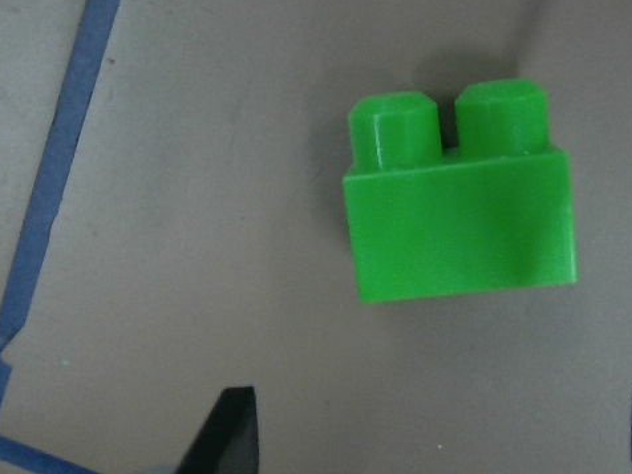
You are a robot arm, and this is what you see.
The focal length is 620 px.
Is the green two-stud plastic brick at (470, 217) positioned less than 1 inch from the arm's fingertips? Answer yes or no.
no

